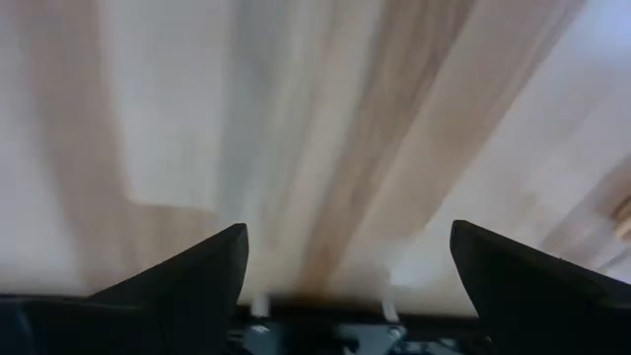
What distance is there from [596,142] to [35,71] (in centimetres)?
27.2

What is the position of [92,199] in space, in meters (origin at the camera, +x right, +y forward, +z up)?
(-0.123, 0.171, -0.010)

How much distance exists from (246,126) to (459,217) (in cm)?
14.6

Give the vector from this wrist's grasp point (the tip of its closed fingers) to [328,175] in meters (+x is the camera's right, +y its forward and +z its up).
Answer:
(-0.005, 0.065, 0.022)

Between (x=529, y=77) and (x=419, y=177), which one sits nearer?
(x=529, y=77)

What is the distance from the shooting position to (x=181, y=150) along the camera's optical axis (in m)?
0.156

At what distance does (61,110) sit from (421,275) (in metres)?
0.245

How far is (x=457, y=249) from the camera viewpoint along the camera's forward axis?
0.103 metres

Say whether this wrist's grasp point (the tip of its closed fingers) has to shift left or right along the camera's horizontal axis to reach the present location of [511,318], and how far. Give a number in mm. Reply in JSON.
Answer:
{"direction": "right", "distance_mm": 38}

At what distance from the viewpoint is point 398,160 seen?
6.75 inches

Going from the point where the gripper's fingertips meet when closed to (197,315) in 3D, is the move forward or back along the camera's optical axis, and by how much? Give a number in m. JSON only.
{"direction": "back", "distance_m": 0.037}

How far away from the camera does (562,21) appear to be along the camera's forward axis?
130mm

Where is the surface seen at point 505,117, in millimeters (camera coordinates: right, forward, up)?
(93, 159, 31)

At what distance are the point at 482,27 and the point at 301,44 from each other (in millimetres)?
74

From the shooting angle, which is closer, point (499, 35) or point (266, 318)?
point (499, 35)

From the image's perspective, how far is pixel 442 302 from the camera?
0.280 metres

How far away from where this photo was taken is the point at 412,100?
5.84 inches

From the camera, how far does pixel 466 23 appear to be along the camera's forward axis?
128mm

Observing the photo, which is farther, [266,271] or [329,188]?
[266,271]

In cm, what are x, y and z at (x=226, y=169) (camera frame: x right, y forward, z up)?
(-4.8, 16.5, 0.6)

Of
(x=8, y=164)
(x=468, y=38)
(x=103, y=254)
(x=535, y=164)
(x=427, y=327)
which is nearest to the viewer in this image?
(x=468, y=38)

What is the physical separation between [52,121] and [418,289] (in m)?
0.261

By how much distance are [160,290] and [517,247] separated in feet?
0.283

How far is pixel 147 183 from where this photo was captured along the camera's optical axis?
0.167 meters

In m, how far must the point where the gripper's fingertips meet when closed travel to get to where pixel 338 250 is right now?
0.113

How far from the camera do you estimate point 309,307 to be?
261 millimetres

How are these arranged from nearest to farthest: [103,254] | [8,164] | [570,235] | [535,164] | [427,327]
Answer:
[8,164] < [535,164] < [103,254] < [570,235] < [427,327]
